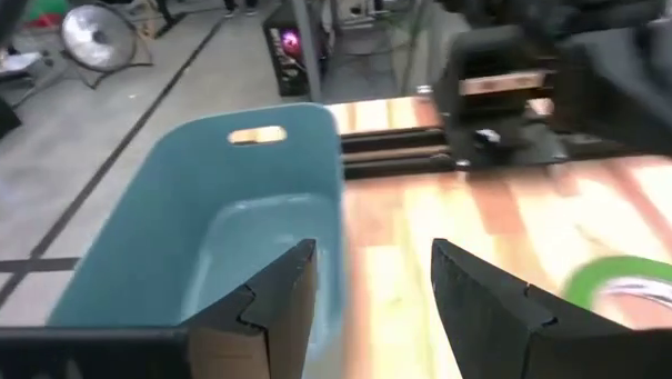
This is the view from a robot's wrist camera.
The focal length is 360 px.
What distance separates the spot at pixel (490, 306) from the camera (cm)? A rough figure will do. roughly 7 centimeters
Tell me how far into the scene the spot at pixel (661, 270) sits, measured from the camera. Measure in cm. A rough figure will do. roughly 28 centimeters
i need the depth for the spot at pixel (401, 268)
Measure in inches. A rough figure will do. roughly 14 inches
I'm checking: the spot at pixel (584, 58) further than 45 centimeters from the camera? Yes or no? no
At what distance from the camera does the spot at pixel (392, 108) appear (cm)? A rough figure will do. roughly 56 centimeters
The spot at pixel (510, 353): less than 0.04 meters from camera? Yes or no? no
